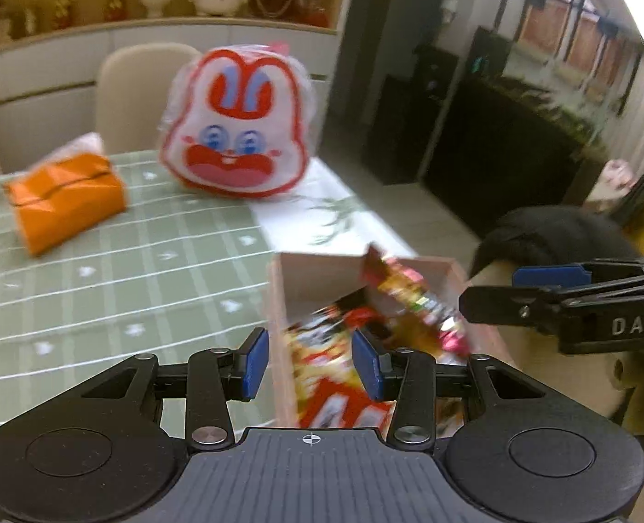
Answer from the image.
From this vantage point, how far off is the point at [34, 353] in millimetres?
It's roughly 231 mm from the lens.
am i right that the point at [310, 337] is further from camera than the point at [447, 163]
nope
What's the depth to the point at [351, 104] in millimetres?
It's 2856 mm away.
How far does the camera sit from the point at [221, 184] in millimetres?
Depth: 451 mm.
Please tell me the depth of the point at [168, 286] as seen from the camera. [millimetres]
The depth is 335 mm.
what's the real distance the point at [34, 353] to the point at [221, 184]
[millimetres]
They're about 323 mm apart.
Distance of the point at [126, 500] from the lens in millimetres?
I'd say 39 mm.
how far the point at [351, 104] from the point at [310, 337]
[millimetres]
Just about 2967 mm.
